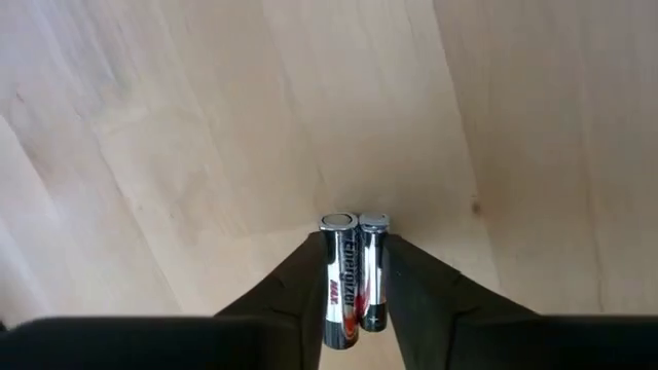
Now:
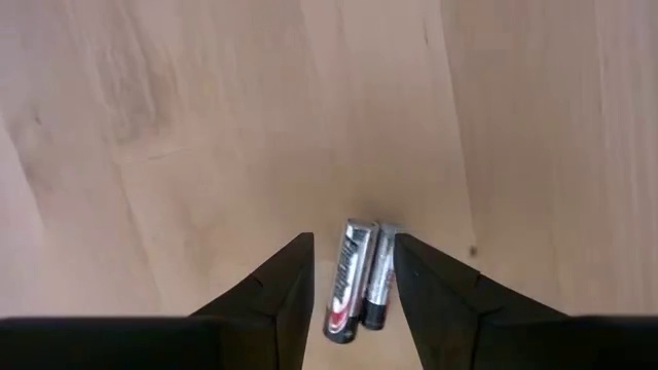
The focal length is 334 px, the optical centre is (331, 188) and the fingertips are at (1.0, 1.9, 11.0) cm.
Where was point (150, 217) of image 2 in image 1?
[134, 186]
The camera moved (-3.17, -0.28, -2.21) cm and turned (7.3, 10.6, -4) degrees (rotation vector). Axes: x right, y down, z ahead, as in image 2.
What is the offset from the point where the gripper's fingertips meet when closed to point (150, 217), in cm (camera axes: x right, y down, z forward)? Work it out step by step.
Same point in image 1: (134, 186)
Lens distortion: small
Corrected for the turn = (134, 186) rotated by (-7.3, -10.6, 4) degrees = (37, 213)
Disparity in x = 37 - 150 = -113 px
Pixels from centre = 37 - 331 = -294 px
Depth = (focal length * move right - pixels from centre * move ahead) / disparity = (334 * (-3.17) - (-294) * (-2.21)) / (-113) = (-1058.78 - 649.74) / (-113) = -1708.52 / (-113) = 15.1 cm
Right of the camera = (x - centre x) * depth / focal length = (150 - 331) * 15.1 / 334 = -8.2 cm
Down from the camera = (y - centre y) * depth / focal length = (217 - 188) * 15.1 / 334 = 1.3 cm
From the fingertips = (right, down, depth) - fingertips = (-8.2, 1.3, 15.1) - (1.0, 1.9, 11.0) = (-9.2, -0.6, 4.1) cm
Would closing now pinch that exact spot? no
